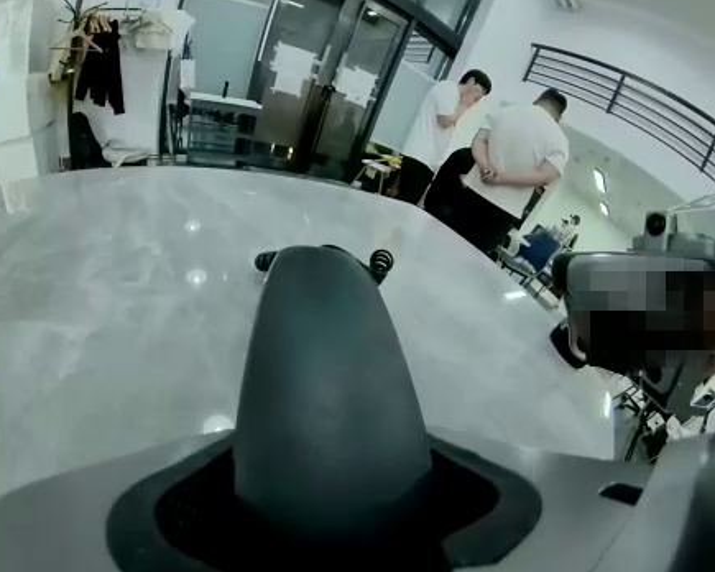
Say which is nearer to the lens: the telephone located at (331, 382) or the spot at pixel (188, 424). the telephone located at (331, 382)
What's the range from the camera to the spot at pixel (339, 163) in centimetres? 318.2 centimeters
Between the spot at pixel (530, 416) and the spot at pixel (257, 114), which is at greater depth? the spot at pixel (257, 114)
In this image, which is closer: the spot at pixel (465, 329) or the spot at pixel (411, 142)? the spot at pixel (465, 329)
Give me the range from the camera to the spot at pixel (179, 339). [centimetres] 13.7 centimeters
